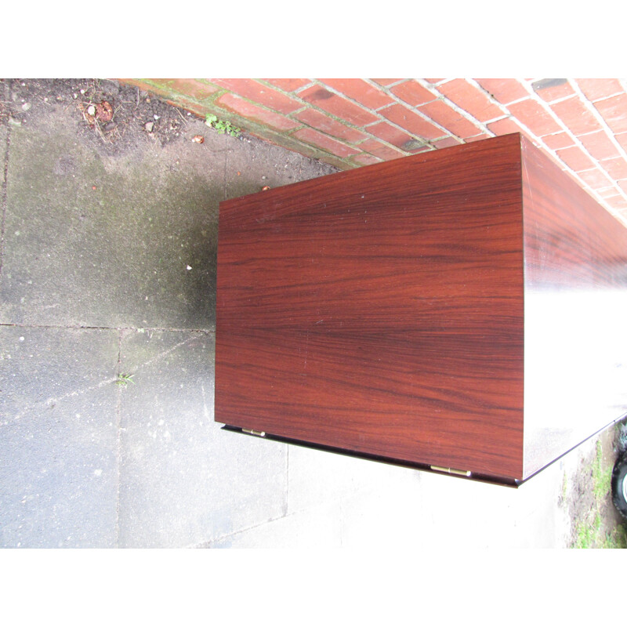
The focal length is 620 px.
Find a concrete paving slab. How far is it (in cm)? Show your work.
Position in the image: (187, 450)
Edges: (146, 331), (215, 538)
Span in the image = sqrt((215 - 146)^2 + (538 - 331)^2) = 218 px
Physical span ≈ 48.1 cm
Distance = focal length * physical span / span in the image = 620 * 48.1 / 218 = 136.8 cm
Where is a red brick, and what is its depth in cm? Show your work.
Position in the image: (259, 94)
Edges: (212, 78), (301, 108)
Span in the image = sqrt((301 - 212)^2 + (108 - 78)^2) = 94 px
Physical span ≈ 20.1 cm
Distance = focal length * physical span / span in the image = 620 * 20.1 / 94 = 132.6 cm
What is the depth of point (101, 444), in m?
1.244
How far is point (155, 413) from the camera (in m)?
1.320
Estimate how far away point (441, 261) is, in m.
0.918
